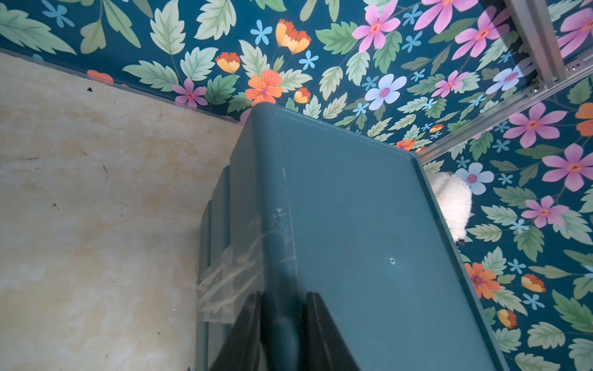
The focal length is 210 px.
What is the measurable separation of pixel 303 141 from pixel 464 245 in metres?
0.725

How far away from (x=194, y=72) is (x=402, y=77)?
40.8 cm

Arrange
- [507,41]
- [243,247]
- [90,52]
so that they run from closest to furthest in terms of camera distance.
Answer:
[243,247], [90,52], [507,41]

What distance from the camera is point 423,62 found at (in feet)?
1.345

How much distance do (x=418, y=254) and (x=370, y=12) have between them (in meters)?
0.347

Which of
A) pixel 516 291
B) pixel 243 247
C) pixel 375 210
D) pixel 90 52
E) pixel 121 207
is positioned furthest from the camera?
pixel 516 291

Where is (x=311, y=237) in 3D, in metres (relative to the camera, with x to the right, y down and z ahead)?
(0.013, 0.025, 0.112)

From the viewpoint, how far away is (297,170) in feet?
0.422

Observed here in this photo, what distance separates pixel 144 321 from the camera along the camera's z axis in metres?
0.221

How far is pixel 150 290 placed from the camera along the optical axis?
0.233m

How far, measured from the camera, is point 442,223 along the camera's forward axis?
0.175 meters

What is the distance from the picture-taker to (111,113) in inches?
11.39

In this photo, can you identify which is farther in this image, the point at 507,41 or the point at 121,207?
the point at 507,41

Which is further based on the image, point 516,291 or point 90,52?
point 516,291

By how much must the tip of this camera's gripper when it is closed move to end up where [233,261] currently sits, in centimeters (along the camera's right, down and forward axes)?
(-3.1, -1.0, 2.7)

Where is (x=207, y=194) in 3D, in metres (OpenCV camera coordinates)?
(-0.119, 0.010, 0.312)

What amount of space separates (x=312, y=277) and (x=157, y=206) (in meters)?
0.248

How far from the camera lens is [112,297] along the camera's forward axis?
8.48 inches

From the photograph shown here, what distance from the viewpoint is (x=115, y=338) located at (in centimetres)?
20.5

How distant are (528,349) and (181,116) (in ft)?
2.983

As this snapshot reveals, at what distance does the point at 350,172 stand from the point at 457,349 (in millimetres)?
123

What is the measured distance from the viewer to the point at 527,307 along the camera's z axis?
50.6 cm

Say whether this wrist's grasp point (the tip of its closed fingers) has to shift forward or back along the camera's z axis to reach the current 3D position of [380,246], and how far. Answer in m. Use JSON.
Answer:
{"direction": "forward", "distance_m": 0.041}

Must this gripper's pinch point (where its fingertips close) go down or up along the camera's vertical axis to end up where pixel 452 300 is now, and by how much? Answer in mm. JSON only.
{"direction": "down", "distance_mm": 24}

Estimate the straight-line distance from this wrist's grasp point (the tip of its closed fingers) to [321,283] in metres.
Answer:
0.019

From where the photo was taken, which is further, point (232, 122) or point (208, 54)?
point (232, 122)

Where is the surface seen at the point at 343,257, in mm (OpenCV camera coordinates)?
(32, 37, 117)
